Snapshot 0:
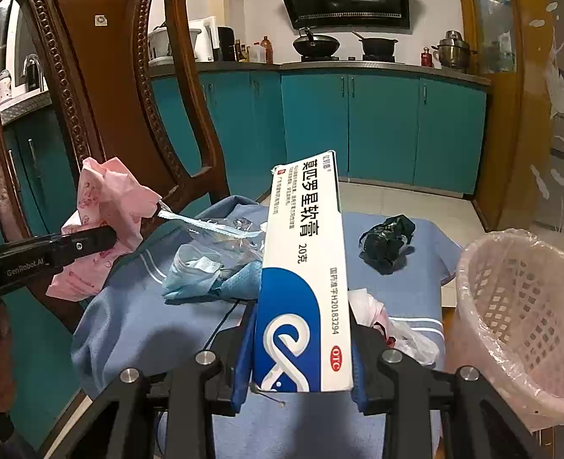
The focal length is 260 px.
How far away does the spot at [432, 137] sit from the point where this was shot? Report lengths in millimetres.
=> Roughly 1269 millimetres.
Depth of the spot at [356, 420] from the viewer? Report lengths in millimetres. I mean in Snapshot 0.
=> Roughly 165 millimetres.
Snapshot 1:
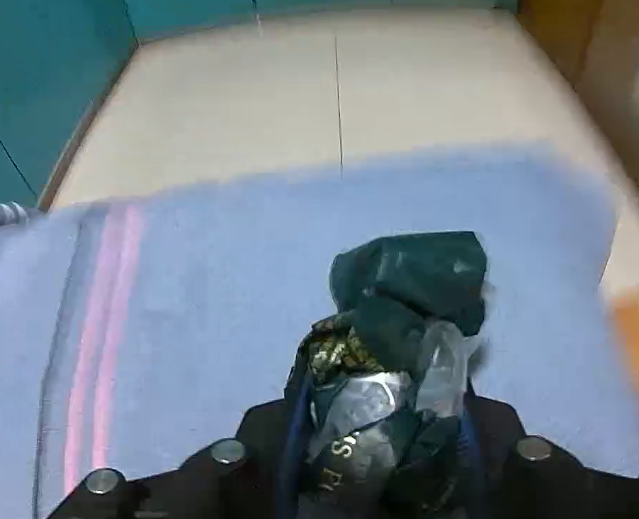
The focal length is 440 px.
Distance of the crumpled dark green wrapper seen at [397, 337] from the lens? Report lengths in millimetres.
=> Roughly 105 millimetres.
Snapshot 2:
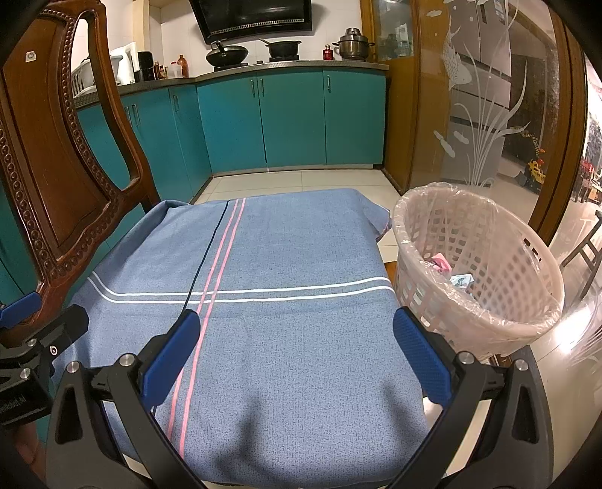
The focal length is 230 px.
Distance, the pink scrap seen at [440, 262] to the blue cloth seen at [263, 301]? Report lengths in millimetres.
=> Roughly 316 millimetres.
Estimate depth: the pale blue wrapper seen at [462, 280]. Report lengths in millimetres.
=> Roughly 334 millimetres.
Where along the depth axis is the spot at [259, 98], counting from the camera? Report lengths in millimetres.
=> Roughly 1257 millimetres.
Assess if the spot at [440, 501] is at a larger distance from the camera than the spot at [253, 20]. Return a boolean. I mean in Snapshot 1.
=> False
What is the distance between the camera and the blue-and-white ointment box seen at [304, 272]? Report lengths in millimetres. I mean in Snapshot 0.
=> Roughly 108 millimetres.
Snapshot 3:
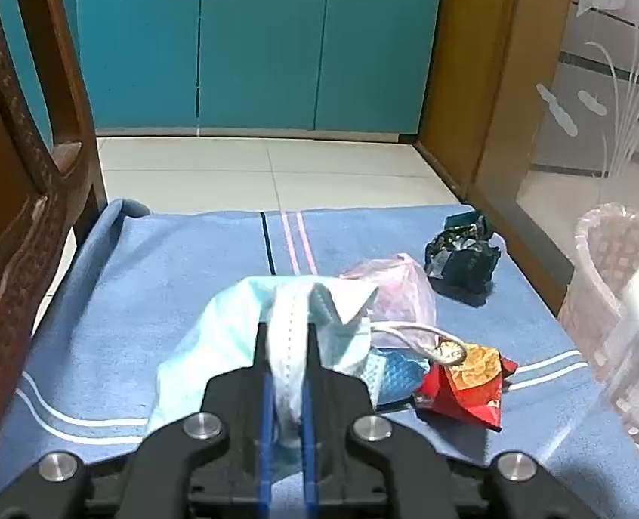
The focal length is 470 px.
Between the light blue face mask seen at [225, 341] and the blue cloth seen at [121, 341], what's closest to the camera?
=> The light blue face mask.
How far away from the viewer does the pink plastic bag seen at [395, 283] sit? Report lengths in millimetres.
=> Roughly 290 millimetres.
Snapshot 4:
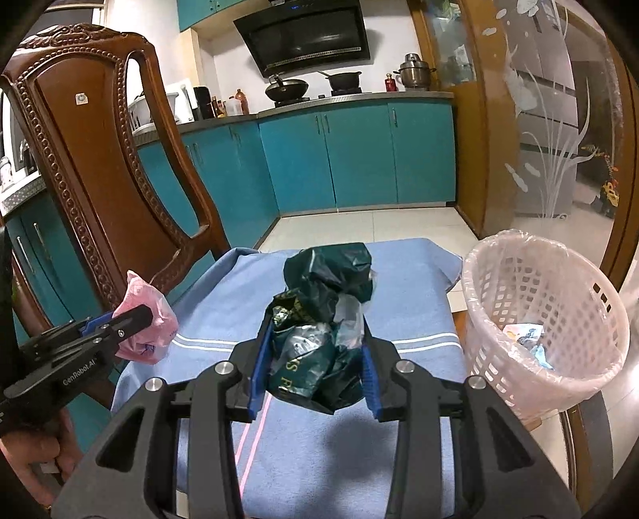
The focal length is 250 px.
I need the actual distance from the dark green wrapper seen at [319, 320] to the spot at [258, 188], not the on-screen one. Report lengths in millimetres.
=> Roughly 1466 millimetres.
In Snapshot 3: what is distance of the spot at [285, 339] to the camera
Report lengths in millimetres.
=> Roughly 101 millimetres.
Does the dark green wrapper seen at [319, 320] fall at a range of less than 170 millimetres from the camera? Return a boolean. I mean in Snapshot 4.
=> True
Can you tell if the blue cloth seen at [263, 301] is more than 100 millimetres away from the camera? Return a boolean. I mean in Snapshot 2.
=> True
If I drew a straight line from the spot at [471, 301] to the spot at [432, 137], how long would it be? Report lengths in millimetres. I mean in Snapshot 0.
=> Roughly 1415 millimetres.
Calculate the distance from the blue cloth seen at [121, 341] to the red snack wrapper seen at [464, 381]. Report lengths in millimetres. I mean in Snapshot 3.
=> Roughly 232 millimetres.
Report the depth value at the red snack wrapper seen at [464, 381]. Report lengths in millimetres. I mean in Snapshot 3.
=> Roughly 266 millimetres.
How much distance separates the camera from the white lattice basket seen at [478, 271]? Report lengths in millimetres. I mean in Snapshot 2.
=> Roughly 332 millimetres.
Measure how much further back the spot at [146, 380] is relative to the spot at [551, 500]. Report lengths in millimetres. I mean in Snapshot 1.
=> Roughly 92 millimetres.
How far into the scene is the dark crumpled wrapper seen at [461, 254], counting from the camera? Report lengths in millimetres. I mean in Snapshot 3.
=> Roughly 360 millimetres.
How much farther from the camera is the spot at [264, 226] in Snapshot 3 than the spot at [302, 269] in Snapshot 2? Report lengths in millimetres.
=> 164 millimetres.
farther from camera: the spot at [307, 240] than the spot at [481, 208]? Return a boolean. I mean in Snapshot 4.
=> True
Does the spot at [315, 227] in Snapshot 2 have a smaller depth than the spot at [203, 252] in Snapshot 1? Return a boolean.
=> False
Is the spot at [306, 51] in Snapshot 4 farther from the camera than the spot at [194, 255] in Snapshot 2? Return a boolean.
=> True
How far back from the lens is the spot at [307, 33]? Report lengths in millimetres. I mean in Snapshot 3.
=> Roughly 1424 millimetres.
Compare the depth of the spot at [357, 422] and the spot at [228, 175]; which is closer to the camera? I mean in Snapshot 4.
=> The spot at [357, 422].
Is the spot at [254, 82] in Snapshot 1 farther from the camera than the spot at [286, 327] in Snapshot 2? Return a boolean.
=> True
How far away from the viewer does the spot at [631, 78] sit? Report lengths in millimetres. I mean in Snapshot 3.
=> Roughly 729 millimetres.
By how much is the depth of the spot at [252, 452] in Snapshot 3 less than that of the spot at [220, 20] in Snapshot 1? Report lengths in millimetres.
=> 1128 millimetres.
